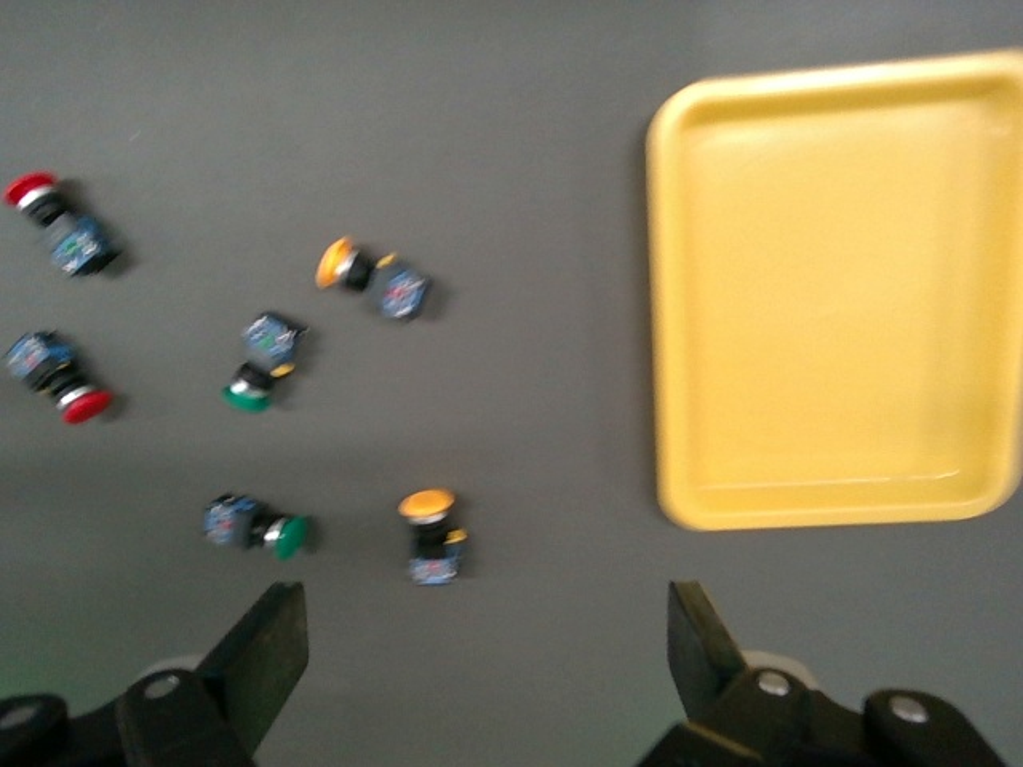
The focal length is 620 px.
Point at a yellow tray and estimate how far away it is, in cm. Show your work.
Position in the image: (833, 286)
Edges: (832, 68), (847, 525)
Size in pixels = √((847 − 832)² + (525 − 68)²) = 457 px
Actual size ≈ 33.6 cm
Distance from the camera = focal length × actual size / size in pixels = 620 × 33.6 / 457 = 45.6 cm
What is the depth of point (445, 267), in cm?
49.4
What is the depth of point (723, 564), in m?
0.53
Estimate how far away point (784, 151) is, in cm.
44.6
